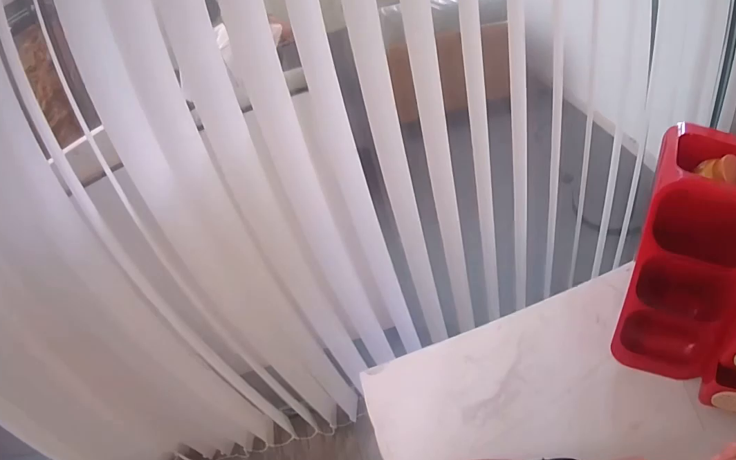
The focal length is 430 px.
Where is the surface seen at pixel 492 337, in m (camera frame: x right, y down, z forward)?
(0.157, 0.140, 0.519)

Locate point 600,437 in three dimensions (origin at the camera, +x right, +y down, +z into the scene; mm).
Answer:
(251, 242, 388)

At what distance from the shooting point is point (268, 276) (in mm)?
851

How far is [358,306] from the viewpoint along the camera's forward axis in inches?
38.21

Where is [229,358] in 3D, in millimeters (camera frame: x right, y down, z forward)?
(-389, 334, 1068)

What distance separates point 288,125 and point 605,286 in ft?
1.759

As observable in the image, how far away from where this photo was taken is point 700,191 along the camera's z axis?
0.290 metres

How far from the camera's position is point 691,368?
14.74 inches

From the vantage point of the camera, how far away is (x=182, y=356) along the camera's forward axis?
934 mm

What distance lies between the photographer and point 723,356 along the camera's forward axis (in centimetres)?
31.1

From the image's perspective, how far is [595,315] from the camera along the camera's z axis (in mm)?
496

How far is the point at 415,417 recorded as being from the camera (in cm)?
48.3

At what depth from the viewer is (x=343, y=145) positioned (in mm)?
718
